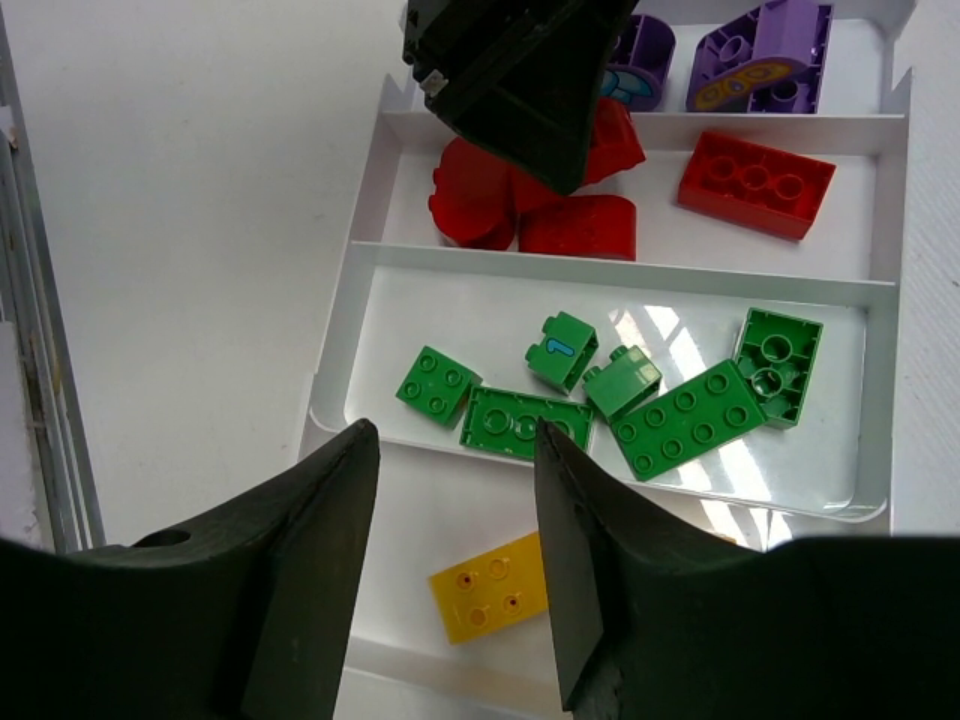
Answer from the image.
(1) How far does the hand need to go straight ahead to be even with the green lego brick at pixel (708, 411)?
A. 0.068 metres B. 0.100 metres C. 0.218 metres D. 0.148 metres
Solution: A
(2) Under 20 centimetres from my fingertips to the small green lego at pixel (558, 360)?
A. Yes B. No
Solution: A
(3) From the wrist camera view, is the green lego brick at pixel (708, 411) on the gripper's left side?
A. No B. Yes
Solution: A
